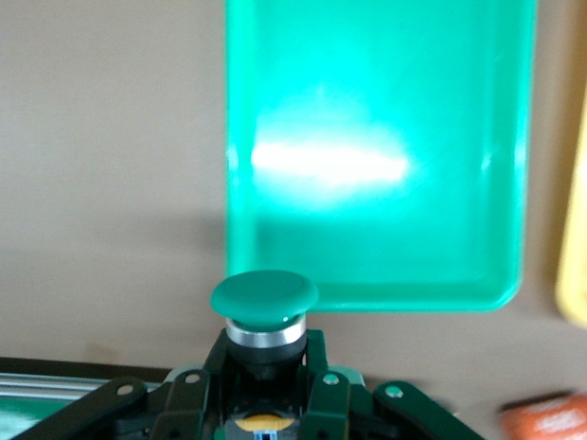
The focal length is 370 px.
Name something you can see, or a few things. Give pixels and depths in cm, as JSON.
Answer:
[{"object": "green-capped button", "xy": [264, 297], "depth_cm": 13.8}]

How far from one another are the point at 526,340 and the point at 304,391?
307 millimetres

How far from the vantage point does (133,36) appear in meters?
0.32

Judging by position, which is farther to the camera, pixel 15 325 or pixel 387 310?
pixel 15 325

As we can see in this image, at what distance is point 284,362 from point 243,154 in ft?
0.71

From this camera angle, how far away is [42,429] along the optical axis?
0.312ft

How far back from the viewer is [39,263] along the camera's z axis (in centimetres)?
33.6

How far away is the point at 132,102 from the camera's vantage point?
0.32m

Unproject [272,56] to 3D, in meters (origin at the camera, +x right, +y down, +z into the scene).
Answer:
(-0.019, -0.143, 0.320)

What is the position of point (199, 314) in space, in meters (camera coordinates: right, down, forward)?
(-0.087, 0.088, 0.340)

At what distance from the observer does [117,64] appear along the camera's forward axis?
32.1cm

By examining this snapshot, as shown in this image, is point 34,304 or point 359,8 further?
point 34,304

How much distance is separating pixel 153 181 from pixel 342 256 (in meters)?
0.18

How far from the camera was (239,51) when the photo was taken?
30.3 centimetres

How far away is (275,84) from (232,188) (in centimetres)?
10.1

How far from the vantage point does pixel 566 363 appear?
1.129ft

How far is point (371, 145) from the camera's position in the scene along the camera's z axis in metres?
0.33
